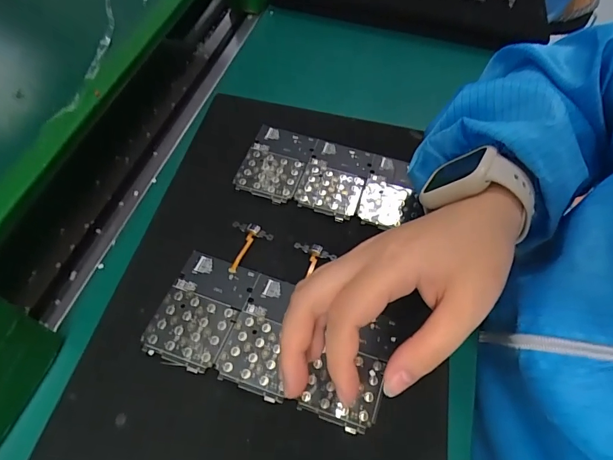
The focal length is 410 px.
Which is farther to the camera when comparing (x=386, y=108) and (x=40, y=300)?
(x=386, y=108)

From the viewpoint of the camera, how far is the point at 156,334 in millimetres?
292

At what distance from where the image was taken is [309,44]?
1.711 feet

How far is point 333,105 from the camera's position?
2.026ft

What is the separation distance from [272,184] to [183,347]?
15.0cm

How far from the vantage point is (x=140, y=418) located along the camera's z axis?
26.8 centimetres

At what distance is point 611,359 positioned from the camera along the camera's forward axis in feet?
0.619

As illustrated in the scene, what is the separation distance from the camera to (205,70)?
459 millimetres

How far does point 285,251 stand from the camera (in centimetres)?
33.2

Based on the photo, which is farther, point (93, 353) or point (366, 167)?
point (366, 167)

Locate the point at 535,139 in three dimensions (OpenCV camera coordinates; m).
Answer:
(0.128, -0.051, 0.221)

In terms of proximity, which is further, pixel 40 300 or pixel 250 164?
pixel 250 164

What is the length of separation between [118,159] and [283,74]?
269 mm

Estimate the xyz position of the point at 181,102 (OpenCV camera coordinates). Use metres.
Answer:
(-0.126, -0.131, 0.434)

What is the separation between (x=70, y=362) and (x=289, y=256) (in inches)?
6.48

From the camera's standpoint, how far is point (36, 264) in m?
0.333

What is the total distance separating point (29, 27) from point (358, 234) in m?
0.368

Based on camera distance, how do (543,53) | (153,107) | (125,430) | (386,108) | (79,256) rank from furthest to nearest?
(386,108) → (153,107) → (79,256) → (543,53) → (125,430)

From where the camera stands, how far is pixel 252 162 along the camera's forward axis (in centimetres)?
37.3

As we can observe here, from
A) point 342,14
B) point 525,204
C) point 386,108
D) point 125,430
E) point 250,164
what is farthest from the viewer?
point 386,108

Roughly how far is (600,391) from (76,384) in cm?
30.6

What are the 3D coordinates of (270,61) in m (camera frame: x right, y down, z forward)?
(-0.047, -0.223, 0.550)

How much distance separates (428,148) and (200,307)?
19.7 cm
